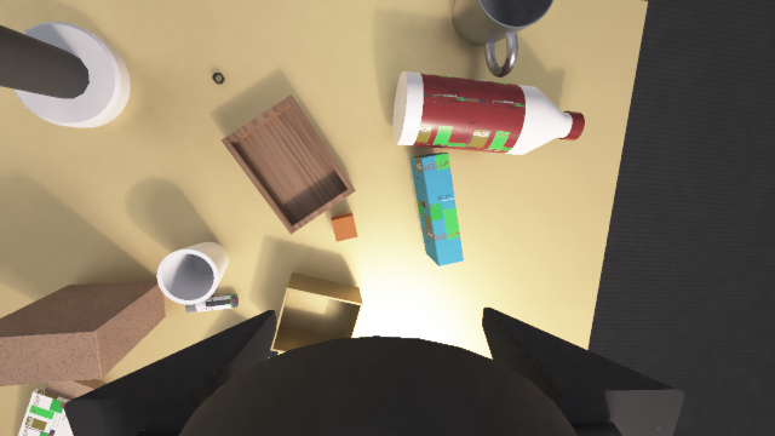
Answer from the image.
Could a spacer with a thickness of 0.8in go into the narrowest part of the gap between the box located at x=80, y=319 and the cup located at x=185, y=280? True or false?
true

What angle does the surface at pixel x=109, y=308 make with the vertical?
approximately 0°

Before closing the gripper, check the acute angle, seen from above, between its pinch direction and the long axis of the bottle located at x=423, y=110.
approximately 5°

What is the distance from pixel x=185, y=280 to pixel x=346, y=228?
approximately 6.5in

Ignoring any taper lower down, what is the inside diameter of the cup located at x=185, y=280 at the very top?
approximately 1.7in

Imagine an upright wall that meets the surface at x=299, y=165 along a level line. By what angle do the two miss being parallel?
approximately 90°

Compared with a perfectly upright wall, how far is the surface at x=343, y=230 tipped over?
approximately 90°

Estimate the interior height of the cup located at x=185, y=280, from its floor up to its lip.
approximately 2.3in

